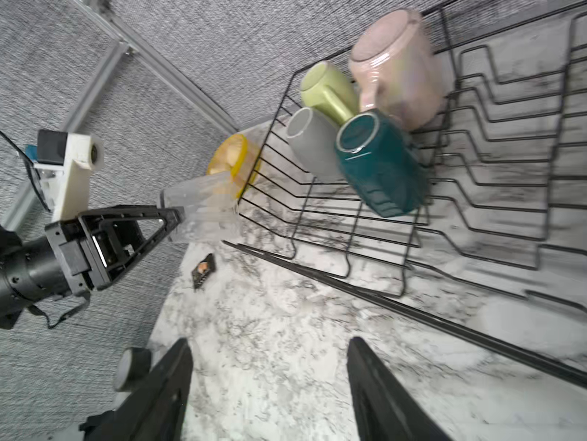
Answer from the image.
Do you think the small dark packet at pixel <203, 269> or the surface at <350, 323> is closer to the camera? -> surface at <350, 323>
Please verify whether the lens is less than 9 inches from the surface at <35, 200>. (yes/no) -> no
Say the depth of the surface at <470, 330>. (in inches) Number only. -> 10.4
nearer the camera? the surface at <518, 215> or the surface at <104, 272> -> surface at <104, 272>
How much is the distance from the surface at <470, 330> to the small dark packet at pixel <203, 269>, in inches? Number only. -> 20.9
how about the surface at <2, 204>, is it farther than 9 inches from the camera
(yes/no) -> yes
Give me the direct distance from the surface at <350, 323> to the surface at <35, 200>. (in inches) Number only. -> 29.2
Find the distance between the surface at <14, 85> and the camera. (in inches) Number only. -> 19.1
